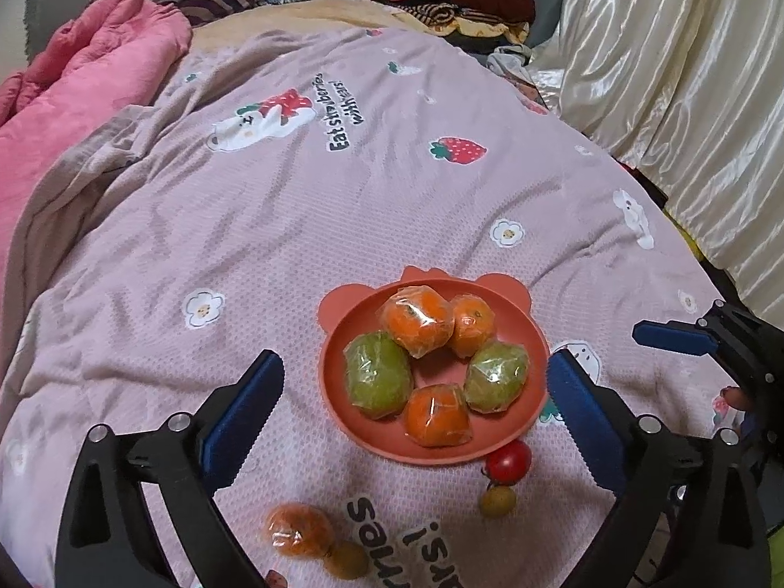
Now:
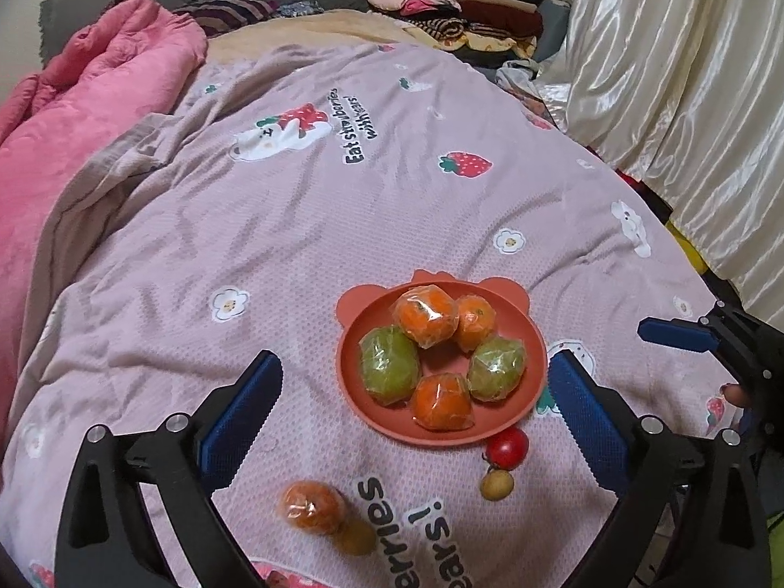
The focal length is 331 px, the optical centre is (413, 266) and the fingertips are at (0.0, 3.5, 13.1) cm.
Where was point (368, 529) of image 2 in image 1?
[360, 551]
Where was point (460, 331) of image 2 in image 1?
[455, 336]
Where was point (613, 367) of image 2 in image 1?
[618, 367]
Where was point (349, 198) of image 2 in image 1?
[333, 188]
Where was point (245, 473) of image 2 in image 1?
[228, 493]
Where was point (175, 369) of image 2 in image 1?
[148, 381]
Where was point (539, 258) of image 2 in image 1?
[539, 251]
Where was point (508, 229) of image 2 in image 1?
[506, 220]
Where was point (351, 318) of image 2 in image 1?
[335, 322]
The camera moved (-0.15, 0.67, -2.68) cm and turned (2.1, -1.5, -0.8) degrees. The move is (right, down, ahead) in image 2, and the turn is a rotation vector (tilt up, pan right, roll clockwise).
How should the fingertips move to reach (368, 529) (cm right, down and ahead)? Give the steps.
Same point in image 1: (360, 551)
Lens distortion: too large to triangulate
Depth ≈ 15.8 cm
Right of the camera ≈ -2.9 cm
Down from the camera ≈ 16.6 cm
From the fingertips = (right, down, depth) − fingertips = (-2.9, 16.6, 15.8) − (0.0, 3.5, 13.1) = (-2.9, 13.1, 2.7) cm
Between the fingers? no
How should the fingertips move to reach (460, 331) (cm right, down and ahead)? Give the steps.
Same point in image 1: (455, 336)
Lens distortion: small
Without the rotation = (455, 336) rotated by (-2.1, 1.5, 0.8) degrees = (463, 350)
Shift in y = 350 − 331 = 19 px
Pixels from centre = 350 − 266 = 84 px
Depth = (focal length × move down − pixels from centre × move ahead) / shift = (331 × 0.67 − 84 × (-2.68)) / 19 = (221.77 − (-225.12)) / 19 = 446.89 / 19 = 23.5 cm
Right of the camera = (x − centre x) × depth / focal length = (460 − 413) × 23.5 / 331 = 3.3 cm
Down from the camera = (y − centre y) × depth / focal length = (331 − 266) × 23.5 / 331 = 4.6 cm
From the fingertips = (right, down, depth) − fingertips = (3.3, 4.6, 23.5) − (0.0, 3.5, 13.1) = (3.3, 1.1, 10.4) cm
Between the fingers? no
